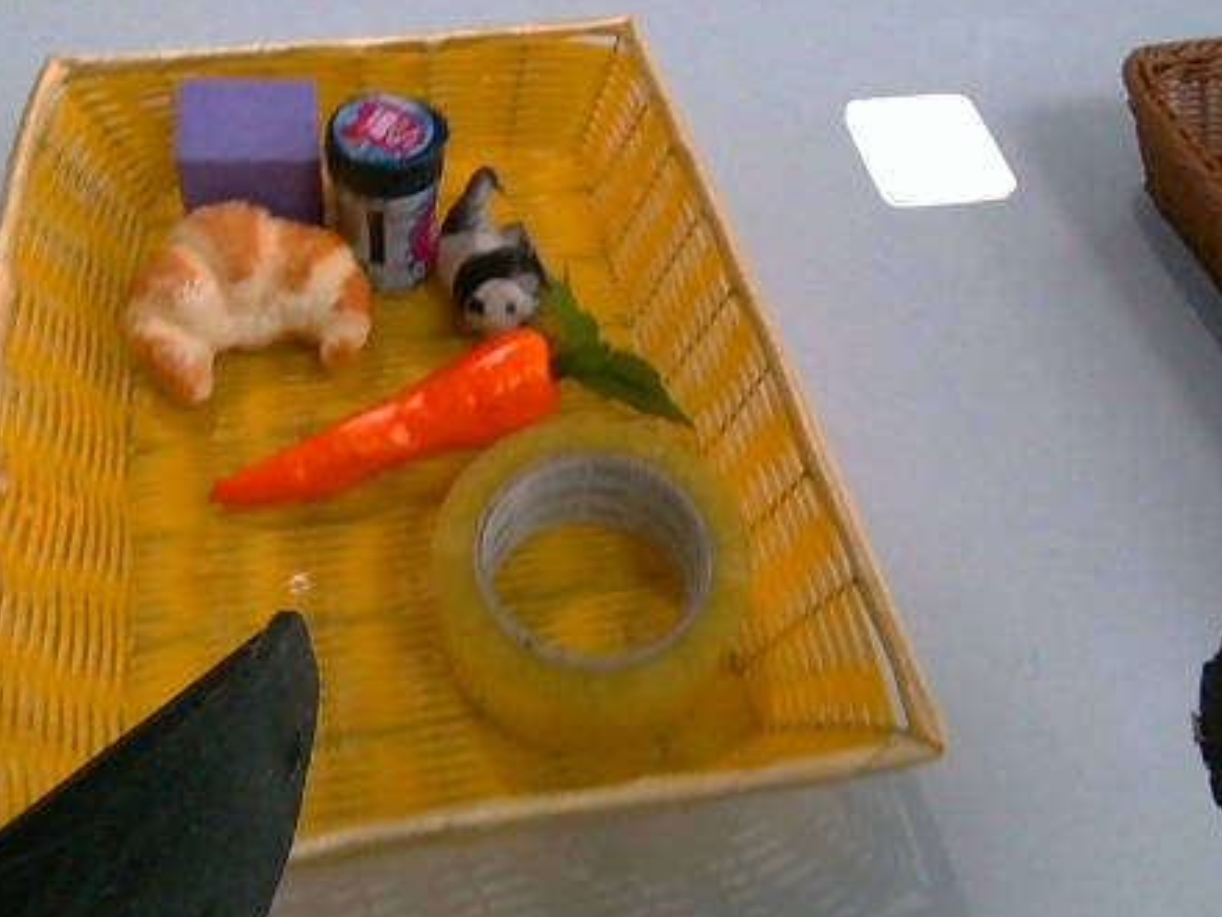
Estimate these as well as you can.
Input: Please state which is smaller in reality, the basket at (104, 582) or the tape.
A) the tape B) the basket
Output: A)
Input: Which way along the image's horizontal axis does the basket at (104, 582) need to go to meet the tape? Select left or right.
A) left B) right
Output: B)
